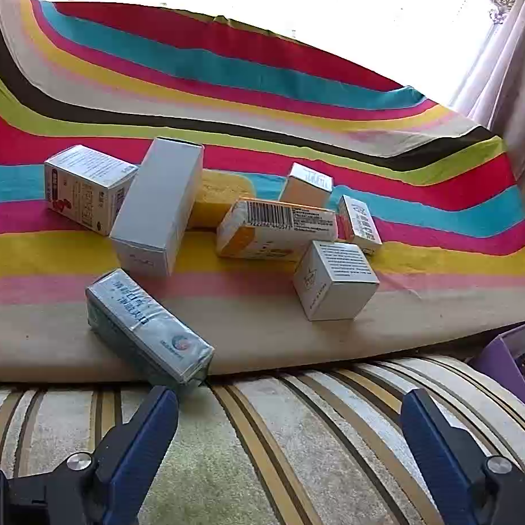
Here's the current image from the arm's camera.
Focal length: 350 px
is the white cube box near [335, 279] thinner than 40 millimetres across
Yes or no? No
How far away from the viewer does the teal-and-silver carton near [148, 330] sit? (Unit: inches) Approx. 6.0 inches
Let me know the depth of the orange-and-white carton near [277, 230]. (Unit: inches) Approx. 8.7 inches
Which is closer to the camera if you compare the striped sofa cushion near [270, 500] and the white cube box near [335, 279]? The striped sofa cushion
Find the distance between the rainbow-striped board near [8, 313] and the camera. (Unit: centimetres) Approx. 15.5 centimetres
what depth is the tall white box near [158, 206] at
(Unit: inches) Approx. 7.4 inches
